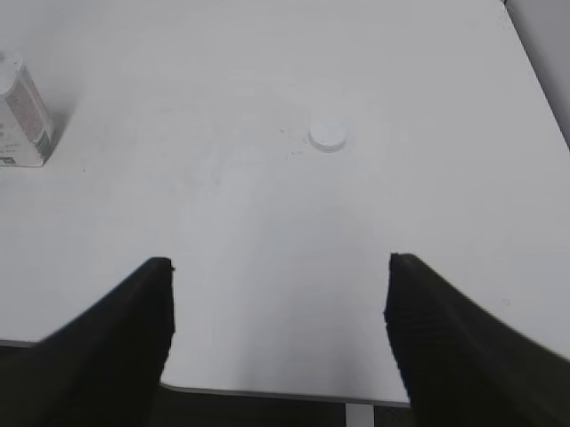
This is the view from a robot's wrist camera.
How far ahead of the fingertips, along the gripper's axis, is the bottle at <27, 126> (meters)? 0.292 m
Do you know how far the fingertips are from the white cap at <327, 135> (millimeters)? 370 mm
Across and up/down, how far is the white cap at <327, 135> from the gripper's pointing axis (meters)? 0.055 m right, then 0.063 m down
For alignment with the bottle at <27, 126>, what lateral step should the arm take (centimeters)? 22.4 cm left
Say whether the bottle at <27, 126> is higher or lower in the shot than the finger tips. higher
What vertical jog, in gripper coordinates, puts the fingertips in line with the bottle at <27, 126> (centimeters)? 3.3 cm down
